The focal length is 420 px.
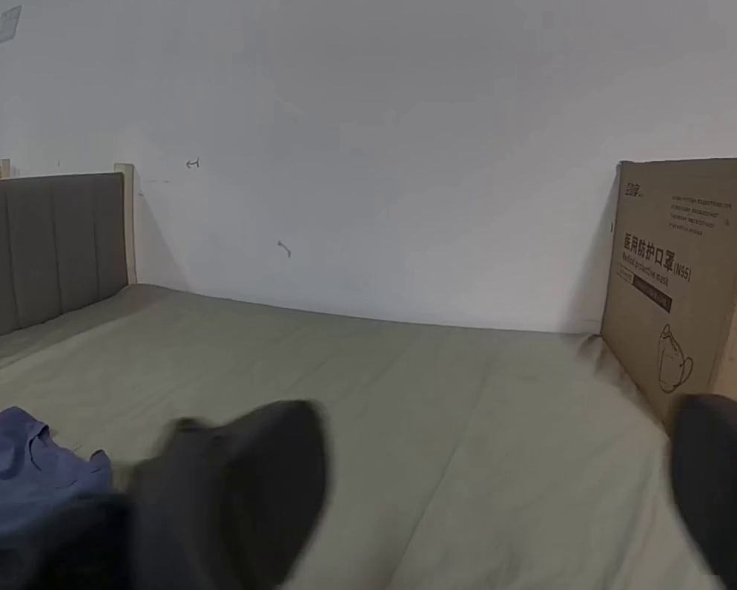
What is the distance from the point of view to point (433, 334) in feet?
3.578

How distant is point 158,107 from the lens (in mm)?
1210

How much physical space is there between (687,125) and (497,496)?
41.96 inches

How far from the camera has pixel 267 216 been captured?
3.975ft

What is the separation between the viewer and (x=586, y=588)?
353mm

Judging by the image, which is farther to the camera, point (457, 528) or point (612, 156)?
point (612, 156)

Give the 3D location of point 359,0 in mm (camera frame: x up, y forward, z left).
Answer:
(791, 978, 73)

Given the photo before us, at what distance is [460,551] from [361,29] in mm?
1164

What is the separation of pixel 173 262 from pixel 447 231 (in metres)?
0.893

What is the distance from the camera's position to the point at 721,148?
2.753 ft

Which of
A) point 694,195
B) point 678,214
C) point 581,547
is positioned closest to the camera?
point 581,547

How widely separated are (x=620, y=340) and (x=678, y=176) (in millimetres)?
450

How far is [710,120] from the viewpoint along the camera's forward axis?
2.705 ft

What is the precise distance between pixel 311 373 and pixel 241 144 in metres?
0.708

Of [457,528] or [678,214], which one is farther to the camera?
[678,214]

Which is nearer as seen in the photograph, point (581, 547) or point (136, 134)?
point (581, 547)

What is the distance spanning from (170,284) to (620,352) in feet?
4.467

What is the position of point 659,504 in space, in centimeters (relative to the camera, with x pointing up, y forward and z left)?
(-31.1, 44.4, -36.6)

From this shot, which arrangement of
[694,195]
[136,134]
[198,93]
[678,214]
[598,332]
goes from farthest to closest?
[136,134] > [198,93] > [598,332] > [678,214] > [694,195]

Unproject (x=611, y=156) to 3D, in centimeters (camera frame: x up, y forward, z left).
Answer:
(35.9, 93.9, -63.4)

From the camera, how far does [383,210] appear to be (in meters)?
1.125

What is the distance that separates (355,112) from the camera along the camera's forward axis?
1.070 metres

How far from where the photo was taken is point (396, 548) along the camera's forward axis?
44.7cm
